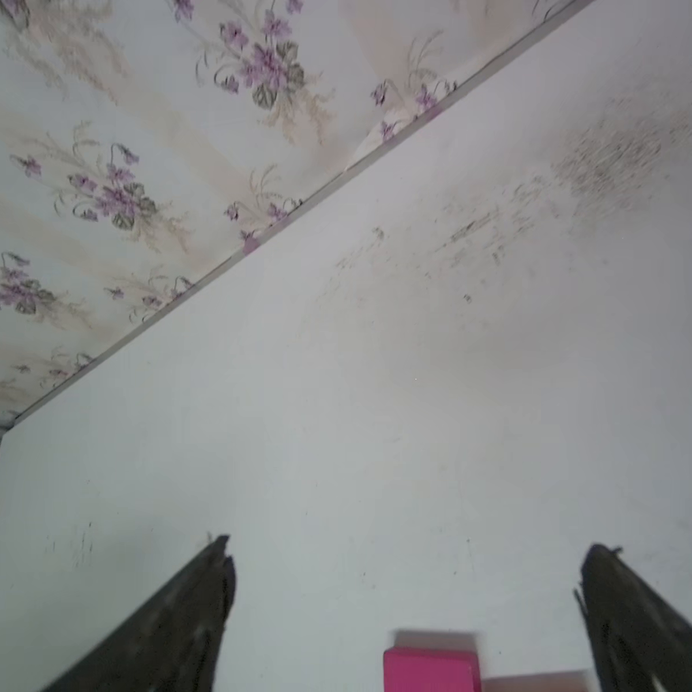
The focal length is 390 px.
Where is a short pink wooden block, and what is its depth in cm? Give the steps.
Location: (418, 669)
Opposite edges: (384, 669), (478, 669)
Apparent span = 478 - 384 = 94 px
Actual span ~ 6.0 cm
Depth = focal length * actual span / apparent span = 390 * 6.0 / 94 = 24.9 cm
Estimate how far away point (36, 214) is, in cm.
44.0
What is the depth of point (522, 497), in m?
0.255
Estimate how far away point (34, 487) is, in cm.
54.6
